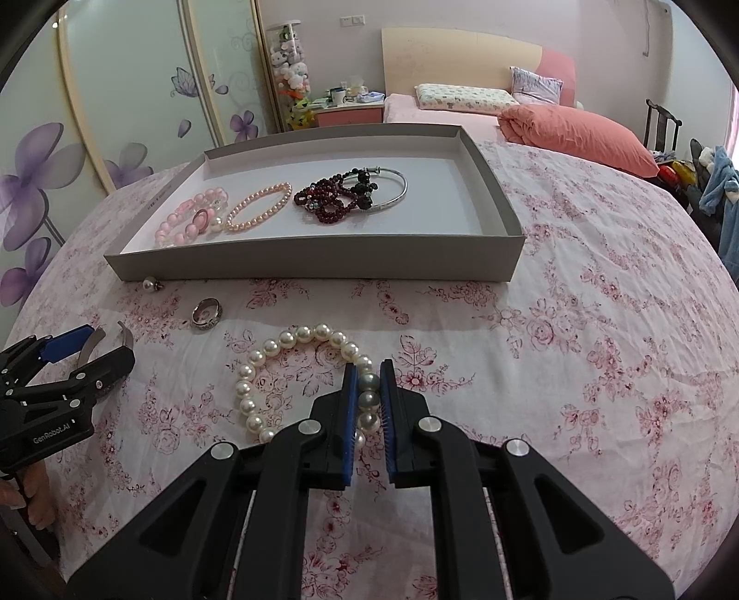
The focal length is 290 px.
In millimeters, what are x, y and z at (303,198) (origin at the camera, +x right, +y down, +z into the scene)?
(-56, -86, 228)

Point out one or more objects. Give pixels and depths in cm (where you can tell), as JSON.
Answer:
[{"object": "orange duvet", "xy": [577, 129], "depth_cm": 73.0}, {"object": "tray", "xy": [323, 265], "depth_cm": 15.8}, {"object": "white pearl bracelet", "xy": [276, 364]}, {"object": "thin silver bangle", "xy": [393, 189]}]

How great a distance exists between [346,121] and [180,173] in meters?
1.714

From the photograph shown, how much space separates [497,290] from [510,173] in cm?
17.3

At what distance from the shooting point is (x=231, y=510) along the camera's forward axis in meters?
0.047

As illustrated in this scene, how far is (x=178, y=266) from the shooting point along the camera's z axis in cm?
16.8

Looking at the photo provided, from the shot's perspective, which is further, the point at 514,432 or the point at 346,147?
the point at 346,147

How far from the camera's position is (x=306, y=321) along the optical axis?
15.2 cm

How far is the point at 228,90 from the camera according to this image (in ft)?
3.949

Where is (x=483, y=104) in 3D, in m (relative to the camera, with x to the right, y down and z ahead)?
(0.679, -1.158, 1.294)

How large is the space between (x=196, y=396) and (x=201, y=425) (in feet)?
0.057

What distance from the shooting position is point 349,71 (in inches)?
62.66

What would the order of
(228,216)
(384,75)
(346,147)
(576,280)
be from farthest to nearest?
(384,75) → (346,147) → (228,216) → (576,280)

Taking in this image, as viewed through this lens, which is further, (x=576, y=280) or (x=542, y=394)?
(x=576, y=280)

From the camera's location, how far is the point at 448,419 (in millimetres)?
112

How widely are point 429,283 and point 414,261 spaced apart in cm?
1.9

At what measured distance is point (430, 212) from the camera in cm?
20.5

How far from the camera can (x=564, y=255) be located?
6.64 inches
